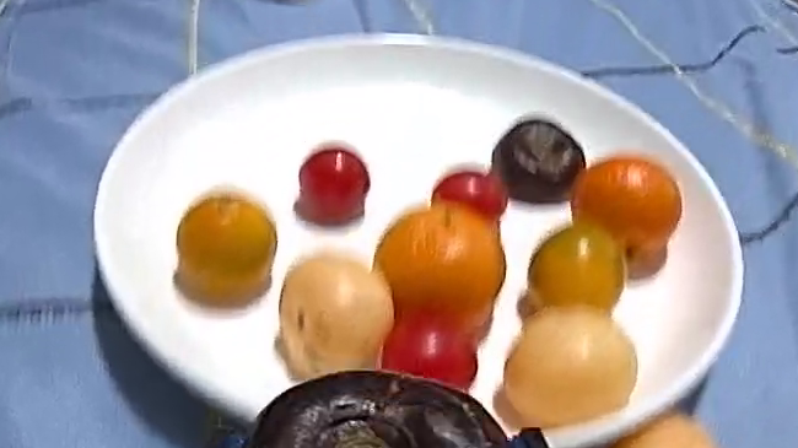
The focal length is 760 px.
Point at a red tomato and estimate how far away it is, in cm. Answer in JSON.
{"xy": [333, 178], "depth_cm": 30.3}
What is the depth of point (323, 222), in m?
0.318
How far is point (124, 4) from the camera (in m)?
0.508
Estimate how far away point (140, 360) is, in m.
0.265
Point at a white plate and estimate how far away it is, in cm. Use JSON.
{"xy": [429, 106], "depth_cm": 37.9}
